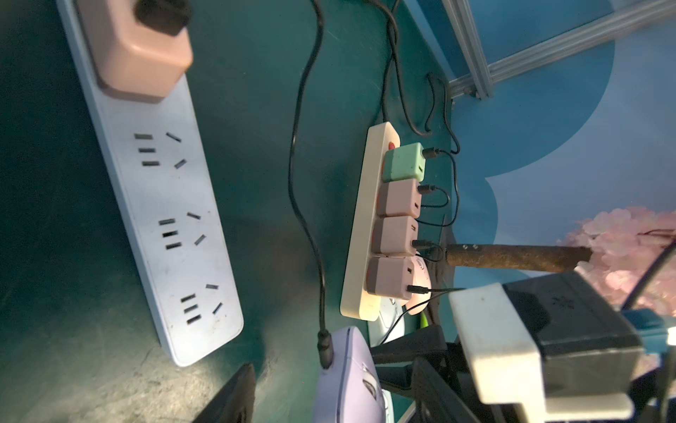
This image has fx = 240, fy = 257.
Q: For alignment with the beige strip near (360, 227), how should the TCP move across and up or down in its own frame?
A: Right by 3.4 cm, down by 4.1 cm.
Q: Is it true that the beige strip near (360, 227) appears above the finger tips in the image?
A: Yes.
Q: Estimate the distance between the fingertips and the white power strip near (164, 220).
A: 11.0 cm.
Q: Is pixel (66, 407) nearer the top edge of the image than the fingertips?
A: No.
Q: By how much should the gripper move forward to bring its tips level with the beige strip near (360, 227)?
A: 20.0 cm.
